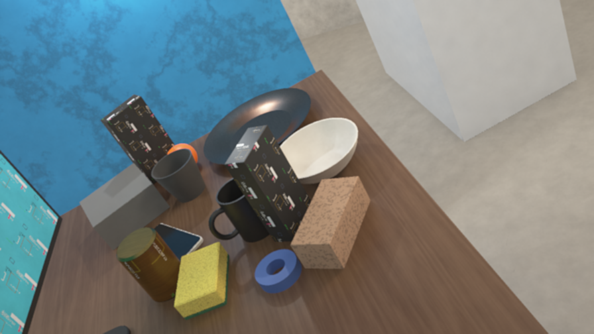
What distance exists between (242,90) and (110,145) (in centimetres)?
39.3

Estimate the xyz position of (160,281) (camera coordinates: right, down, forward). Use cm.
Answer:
(-22.1, 18.5, 96.2)

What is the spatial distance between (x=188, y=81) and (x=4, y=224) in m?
0.775

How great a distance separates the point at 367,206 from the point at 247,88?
2.636 ft

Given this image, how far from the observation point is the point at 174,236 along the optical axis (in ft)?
3.658

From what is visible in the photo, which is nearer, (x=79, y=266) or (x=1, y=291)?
(x=1, y=291)

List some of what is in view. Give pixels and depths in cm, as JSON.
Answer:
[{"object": "mug", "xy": [237, 215], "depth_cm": 97.3}, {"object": "bowl", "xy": [321, 149], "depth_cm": 112.4}, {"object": "can", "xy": [150, 263], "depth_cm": 94.3}]

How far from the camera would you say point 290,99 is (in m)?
1.328

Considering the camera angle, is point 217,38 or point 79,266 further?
point 217,38

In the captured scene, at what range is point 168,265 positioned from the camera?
966 mm

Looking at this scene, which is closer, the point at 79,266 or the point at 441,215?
the point at 441,215

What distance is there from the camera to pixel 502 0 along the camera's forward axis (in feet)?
6.891

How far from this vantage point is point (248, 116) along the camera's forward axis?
1367 mm

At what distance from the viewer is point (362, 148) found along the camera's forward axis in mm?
1081

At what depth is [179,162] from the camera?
4.056 feet

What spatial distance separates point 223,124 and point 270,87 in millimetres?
345

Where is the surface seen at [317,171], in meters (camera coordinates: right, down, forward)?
(0.037, 0.008, 1.082)

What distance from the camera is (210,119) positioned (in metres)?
1.674
